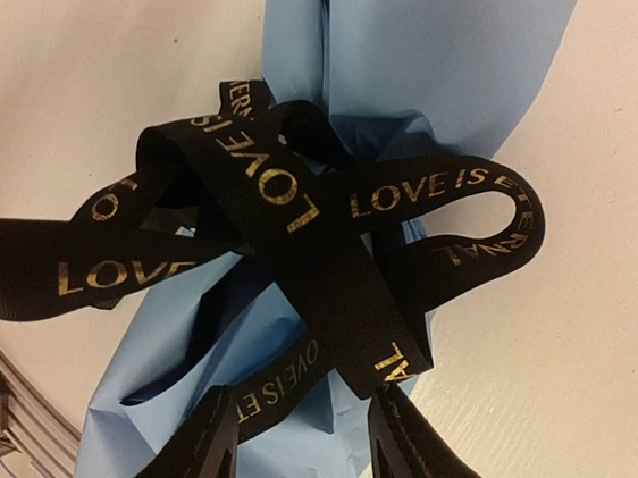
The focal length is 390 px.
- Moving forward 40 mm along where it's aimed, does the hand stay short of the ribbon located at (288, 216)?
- No.
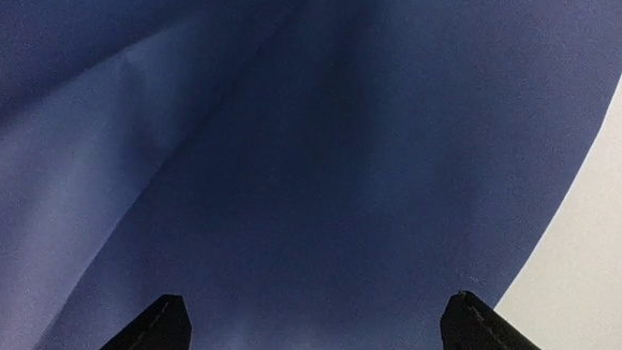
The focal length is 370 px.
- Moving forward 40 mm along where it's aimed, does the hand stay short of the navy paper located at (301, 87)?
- Yes.
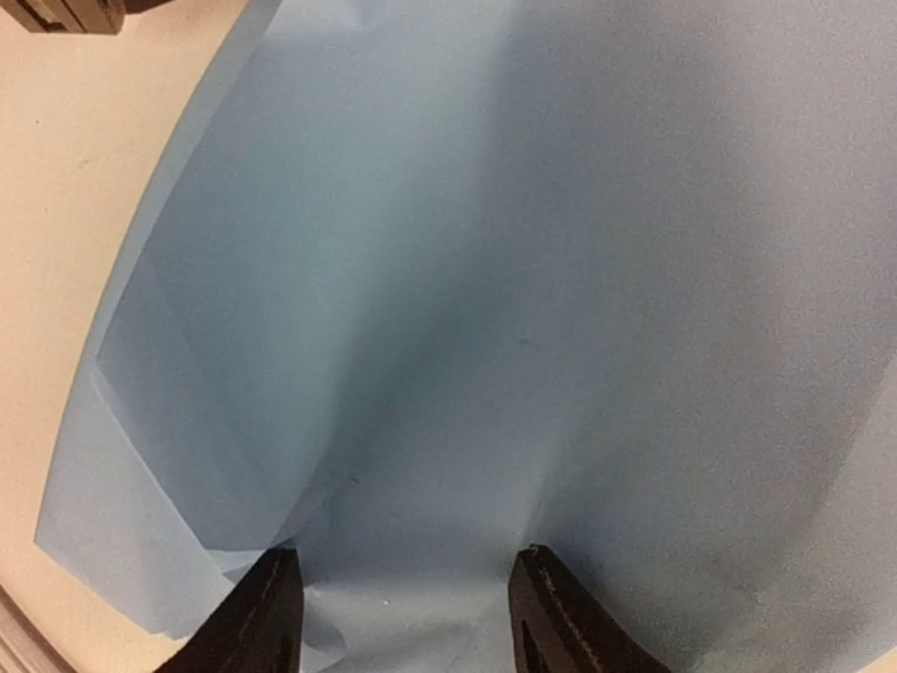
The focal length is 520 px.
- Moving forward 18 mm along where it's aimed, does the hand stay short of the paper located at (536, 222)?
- Yes.
